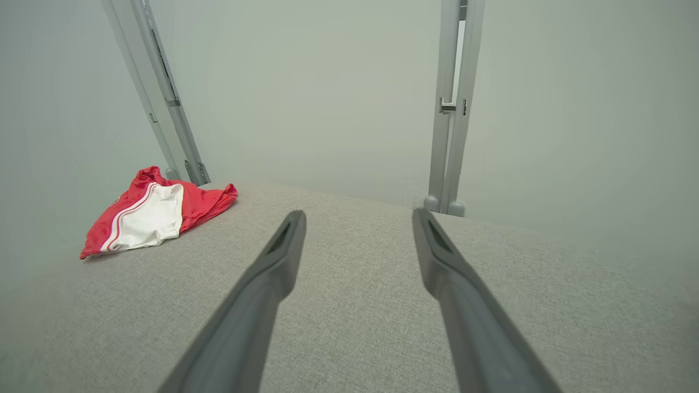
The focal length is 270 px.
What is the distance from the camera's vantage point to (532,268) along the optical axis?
0.323 m

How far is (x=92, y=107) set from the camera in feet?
2.714

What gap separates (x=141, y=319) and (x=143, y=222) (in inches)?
7.93

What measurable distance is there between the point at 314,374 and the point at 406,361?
8.1 centimetres

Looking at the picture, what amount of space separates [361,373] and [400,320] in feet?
0.207

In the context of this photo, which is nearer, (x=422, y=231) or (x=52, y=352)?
(x=422, y=231)

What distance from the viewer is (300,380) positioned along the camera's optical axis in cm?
23.1

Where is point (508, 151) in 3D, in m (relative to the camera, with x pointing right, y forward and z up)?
(0.355, 0.602, 0.099)

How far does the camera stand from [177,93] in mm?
1045

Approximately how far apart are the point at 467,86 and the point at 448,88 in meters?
0.040

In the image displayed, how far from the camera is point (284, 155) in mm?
935

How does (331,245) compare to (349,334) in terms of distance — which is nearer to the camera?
(349,334)

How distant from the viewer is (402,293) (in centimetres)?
29.9

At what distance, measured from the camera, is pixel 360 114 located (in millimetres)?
738

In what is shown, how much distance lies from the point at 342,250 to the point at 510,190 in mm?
481

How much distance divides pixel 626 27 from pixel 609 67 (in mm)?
65

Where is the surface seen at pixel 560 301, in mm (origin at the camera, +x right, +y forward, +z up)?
(221, 279, -111)

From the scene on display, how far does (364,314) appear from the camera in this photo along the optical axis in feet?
0.919

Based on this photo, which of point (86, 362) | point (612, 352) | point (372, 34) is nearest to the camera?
point (612, 352)

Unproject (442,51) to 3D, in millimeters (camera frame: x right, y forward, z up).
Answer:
(199, 582, 313)

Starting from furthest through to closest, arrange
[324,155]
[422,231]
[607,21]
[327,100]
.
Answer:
[324,155] → [327,100] → [607,21] → [422,231]

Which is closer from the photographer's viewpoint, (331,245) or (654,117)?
(331,245)

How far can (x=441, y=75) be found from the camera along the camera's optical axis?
604mm
